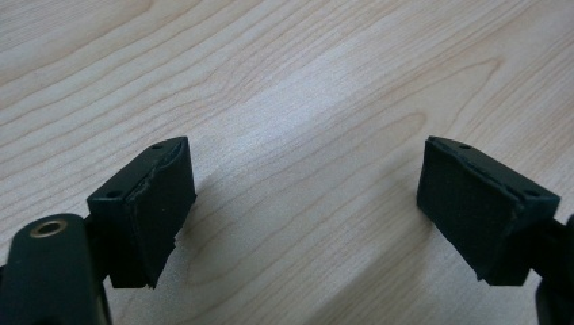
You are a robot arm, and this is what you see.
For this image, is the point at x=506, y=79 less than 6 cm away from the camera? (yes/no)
no
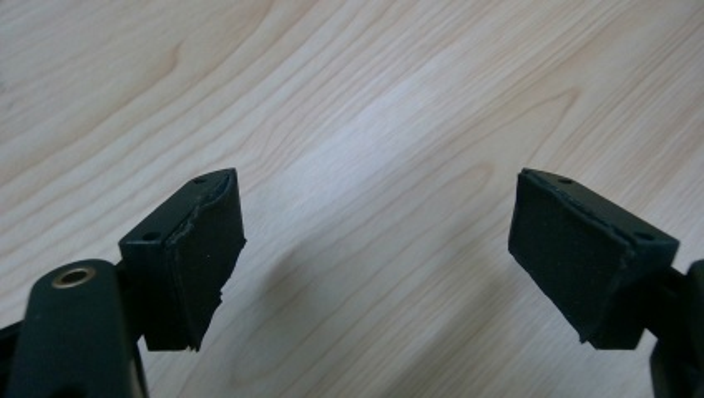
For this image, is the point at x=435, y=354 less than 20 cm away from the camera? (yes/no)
yes
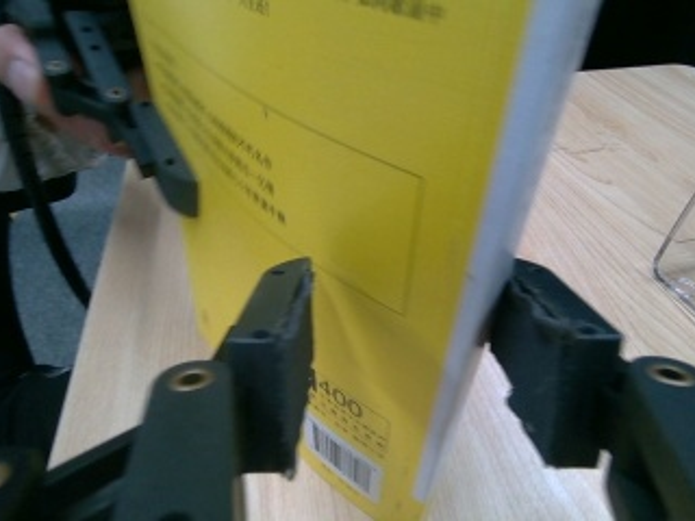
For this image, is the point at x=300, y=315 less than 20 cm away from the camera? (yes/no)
yes
